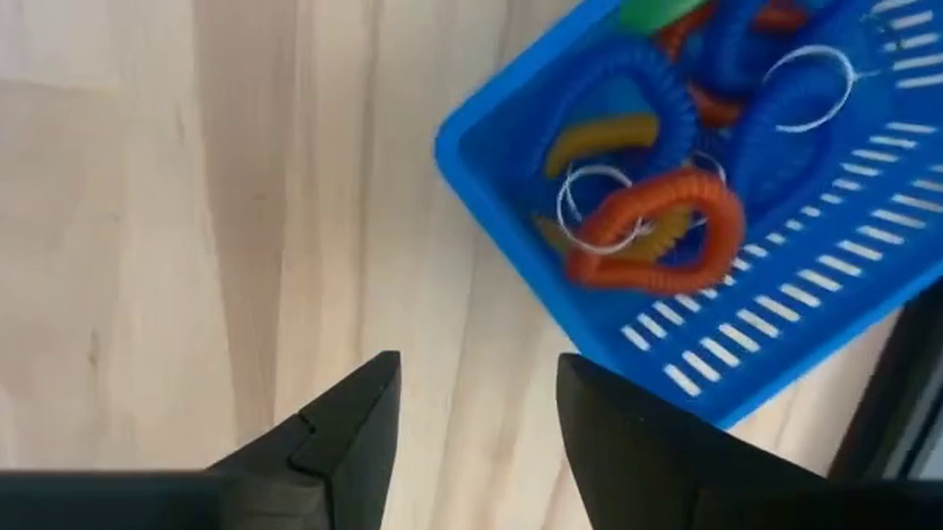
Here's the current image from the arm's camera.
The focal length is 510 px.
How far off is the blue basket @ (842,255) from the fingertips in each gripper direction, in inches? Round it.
About 4 inches right, 0 inches up and 2 inches forward.
